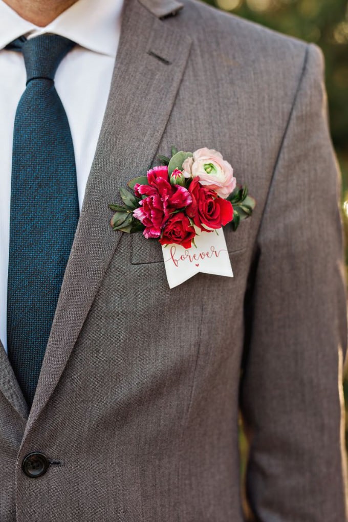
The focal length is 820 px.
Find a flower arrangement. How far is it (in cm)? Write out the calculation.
Position in the image: (182, 198)
Edges: (113, 214), (246, 187)
Size in pixels = sqrt((246 - 113)^2 + (214 - 187)^2) = 136 px
Physical size ≈ 11.9 cm
Depth = focal length * physical size / size in pixels = 820 * 11.9 / 136 = 71.8 cm
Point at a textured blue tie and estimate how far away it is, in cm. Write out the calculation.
Position in the image: (38, 209)
Edges: (28, 402), (46, 34)
Size in pixels = sqrt((46 - 28)^2 + (402 - 34)^2) = 368 px
Physical size ≈ 32.5 cm
Depth = focal length * physical size / size in pixels = 820 * 32.5 / 368 = 72.4 cm
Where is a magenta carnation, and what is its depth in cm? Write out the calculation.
Position in the image: (158, 201)
Edges: (146, 238), (167, 167)
Size in pixels = sqrt((167 - 146)^2 + (238 - 167)^2) = 74 px
Physical size ≈ 6.5 cm
Depth = focal length * physical size / size in pixels = 820 * 6.5 / 74 = 72.0 cm
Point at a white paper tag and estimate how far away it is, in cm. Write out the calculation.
Position in the image: (197, 258)
Edges: (165, 267), (226, 249)
Size in pixels = sqrt((226 - 165)^2 + (267 - 249)^2) = 64 px
Physical size ≈ 5.8 cm
Depth = focal length * physical size / size in pixels = 820 * 5.8 / 64 = 74.3 cm
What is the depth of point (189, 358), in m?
0.754
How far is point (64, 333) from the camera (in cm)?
70.5
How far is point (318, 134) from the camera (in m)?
0.804
